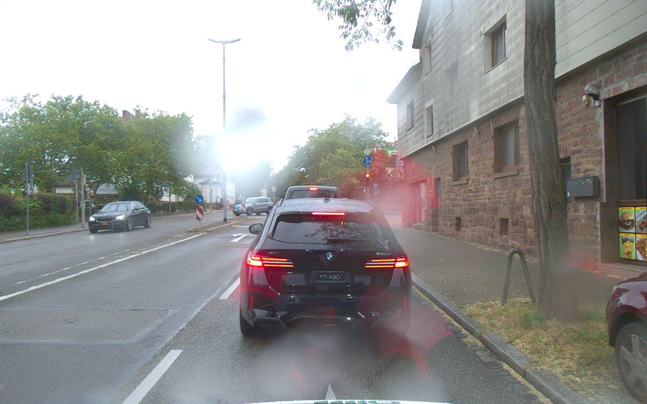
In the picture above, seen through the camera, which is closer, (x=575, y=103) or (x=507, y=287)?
(x=507, y=287)

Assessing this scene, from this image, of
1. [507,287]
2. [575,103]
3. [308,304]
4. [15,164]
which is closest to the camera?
[308,304]

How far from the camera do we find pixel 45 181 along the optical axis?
4991 centimetres

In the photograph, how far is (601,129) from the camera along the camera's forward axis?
10.00m

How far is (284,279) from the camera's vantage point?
532 centimetres

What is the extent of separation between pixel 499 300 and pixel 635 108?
15.2 feet

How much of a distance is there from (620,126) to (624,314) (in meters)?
6.70

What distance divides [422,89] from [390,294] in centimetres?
1795

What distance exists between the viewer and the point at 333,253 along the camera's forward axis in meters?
5.24

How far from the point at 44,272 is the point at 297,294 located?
8.08 m

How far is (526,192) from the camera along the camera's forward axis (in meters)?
13.2

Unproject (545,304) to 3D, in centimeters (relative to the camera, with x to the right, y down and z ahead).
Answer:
(235, 109, 590)

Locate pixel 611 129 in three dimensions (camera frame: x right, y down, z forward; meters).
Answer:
(5.09, -1.20, 9.79)

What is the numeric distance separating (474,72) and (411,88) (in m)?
8.47

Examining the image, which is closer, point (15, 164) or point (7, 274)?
point (7, 274)

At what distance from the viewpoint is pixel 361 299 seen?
5.25m

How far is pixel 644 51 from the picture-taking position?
8786 millimetres

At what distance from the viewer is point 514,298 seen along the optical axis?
7598 millimetres

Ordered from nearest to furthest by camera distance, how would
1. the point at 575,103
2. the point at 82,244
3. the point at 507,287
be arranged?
the point at 507,287, the point at 575,103, the point at 82,244

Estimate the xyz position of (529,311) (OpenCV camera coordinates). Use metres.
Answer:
(2.16, 1.16, 5.87)

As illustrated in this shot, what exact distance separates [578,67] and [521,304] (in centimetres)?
561

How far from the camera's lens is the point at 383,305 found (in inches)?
208

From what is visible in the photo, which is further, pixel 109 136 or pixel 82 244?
pixel 109 136
